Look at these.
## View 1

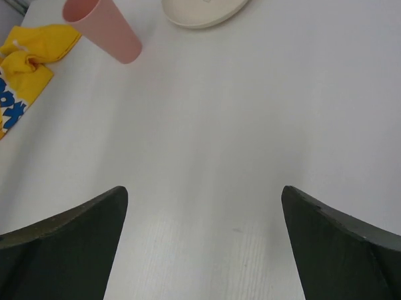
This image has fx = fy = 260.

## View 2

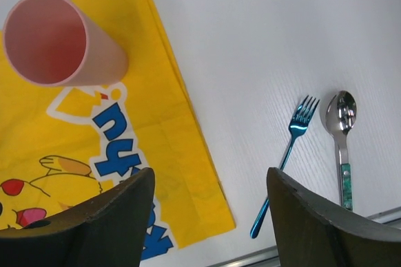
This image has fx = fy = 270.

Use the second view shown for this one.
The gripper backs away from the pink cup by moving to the right.
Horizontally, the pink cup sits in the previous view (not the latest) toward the left.
